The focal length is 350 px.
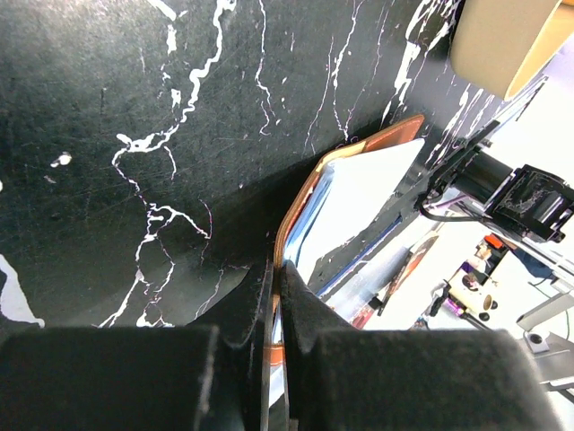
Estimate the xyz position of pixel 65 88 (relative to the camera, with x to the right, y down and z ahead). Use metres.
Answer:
(-0.045, -0.027, 0.073)

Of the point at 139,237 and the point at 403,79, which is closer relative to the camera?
the point at 139,237

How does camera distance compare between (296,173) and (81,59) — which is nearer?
(81,59)

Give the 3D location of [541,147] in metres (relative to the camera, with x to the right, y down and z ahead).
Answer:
(0.513, -0.138, 0.683)

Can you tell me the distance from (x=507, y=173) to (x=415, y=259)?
0.418 m

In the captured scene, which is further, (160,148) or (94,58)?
(160,148)

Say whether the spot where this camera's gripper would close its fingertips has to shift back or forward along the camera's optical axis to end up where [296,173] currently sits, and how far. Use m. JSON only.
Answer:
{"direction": "forward", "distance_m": 0.021}

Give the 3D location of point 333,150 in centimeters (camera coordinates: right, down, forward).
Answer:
(2.7, -3.4, 17.8)

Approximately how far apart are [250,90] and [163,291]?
91 mm

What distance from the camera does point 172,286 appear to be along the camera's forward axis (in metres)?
0.152

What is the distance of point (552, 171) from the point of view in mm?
692

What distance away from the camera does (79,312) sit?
0.389 feet

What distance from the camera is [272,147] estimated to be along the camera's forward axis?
14.2 centimetres

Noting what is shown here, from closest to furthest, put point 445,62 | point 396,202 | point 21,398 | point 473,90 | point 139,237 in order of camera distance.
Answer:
1. point 21,398
2. point 139,237
3. point 445,62
4. point 473,90
5. point 396,202

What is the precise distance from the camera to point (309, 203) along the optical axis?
15.7cm

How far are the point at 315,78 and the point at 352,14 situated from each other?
0.025 m

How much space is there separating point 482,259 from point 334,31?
3.423 metres

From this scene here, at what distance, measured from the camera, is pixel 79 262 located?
0.344ft

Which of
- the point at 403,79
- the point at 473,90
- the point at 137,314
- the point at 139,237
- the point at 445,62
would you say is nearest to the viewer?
the point at 139,237

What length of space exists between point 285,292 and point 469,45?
0.586ft

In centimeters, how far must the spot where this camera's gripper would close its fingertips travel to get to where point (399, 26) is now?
11.7

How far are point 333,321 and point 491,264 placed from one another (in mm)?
3448

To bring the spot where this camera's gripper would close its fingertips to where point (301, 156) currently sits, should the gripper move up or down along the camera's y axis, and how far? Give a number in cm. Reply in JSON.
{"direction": "up", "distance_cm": 4.7}

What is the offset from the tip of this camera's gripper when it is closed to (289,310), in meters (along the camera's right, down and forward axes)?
(0.004, 0.004, -0.060)

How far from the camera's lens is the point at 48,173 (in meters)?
0.081

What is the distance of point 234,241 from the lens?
0.550 feet

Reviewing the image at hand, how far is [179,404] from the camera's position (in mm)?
30
